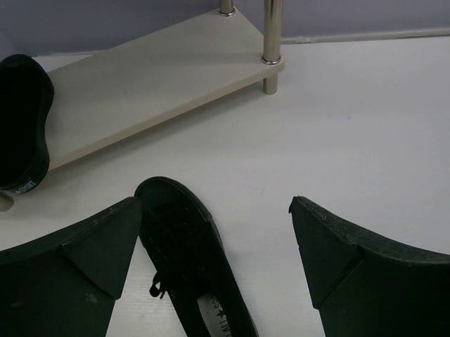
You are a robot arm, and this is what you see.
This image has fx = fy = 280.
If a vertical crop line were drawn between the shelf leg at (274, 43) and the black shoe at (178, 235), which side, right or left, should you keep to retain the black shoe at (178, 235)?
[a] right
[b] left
b
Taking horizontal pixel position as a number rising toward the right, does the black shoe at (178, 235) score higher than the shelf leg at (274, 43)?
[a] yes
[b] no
b
